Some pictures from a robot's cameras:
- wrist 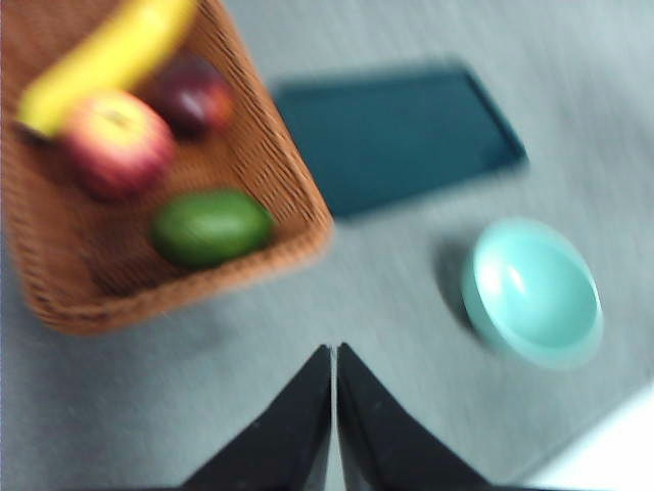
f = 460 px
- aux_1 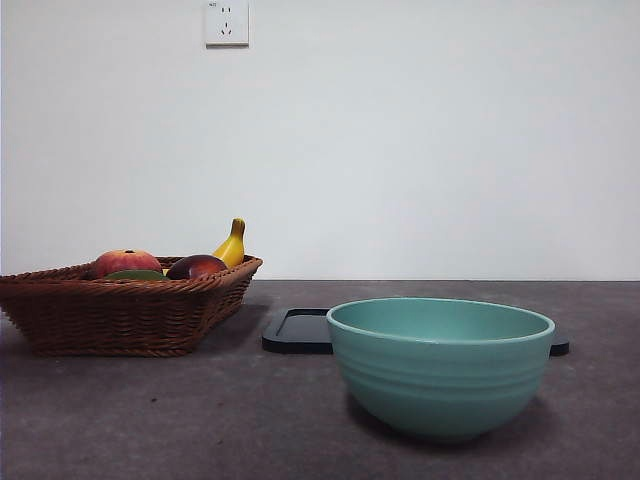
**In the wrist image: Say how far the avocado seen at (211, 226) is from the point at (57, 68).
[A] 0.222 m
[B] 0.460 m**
[A] 0.222 m

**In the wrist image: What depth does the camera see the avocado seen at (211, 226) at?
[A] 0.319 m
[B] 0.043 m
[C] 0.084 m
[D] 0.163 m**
[A] 0.319 m

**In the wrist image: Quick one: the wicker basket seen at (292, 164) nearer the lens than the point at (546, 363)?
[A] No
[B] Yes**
[B] Yes

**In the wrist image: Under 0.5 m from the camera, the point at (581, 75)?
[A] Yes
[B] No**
[B] No

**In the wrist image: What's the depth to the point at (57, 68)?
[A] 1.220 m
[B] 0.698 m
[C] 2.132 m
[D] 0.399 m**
[D] 0.399 m

